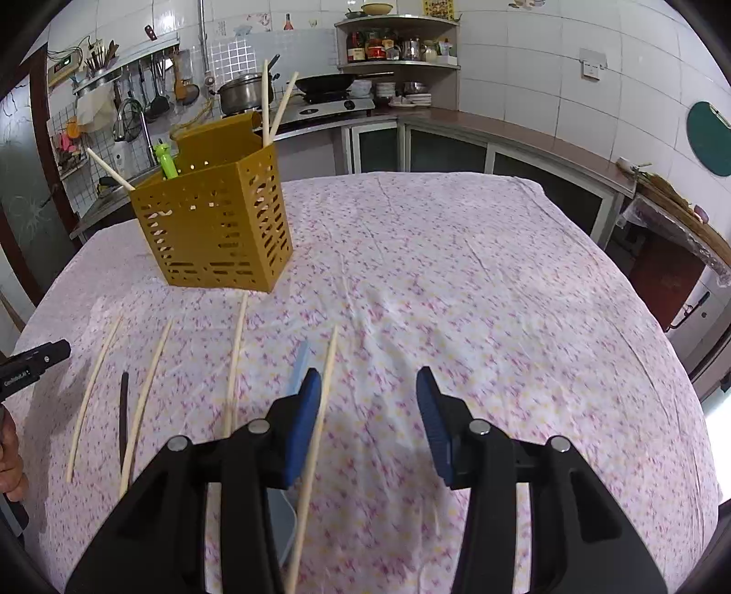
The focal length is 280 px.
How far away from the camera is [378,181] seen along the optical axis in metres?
0.460

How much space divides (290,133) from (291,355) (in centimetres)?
103.8

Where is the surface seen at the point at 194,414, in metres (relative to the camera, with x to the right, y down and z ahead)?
(-0.132, 0.088, 0.174)

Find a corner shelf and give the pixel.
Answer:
[397, 41]

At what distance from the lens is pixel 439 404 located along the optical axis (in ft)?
0.296

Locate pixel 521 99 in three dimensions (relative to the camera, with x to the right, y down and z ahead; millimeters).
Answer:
(855, -1107, 1079)

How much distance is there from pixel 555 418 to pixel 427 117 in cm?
136.6

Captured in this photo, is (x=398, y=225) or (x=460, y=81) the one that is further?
(x=460, y=81)

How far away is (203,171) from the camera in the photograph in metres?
0.187

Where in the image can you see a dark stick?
(123, 411)

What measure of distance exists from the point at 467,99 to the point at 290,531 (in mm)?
1972

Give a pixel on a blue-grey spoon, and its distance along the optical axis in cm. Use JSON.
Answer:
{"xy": [299, 360], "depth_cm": 21.0}

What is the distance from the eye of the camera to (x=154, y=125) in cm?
88.4

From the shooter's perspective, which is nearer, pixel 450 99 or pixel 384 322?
pixel 384 322

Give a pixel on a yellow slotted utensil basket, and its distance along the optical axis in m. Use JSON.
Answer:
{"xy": [219, 228], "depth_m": 0.224}

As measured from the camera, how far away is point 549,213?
1.211ft

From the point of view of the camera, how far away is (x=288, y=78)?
4.009 ft

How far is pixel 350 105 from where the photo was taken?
1.082m

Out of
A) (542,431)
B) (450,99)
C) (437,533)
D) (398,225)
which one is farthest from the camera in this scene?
(450,99)

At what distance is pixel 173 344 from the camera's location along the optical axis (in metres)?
0.222

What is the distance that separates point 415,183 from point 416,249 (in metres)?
0.199
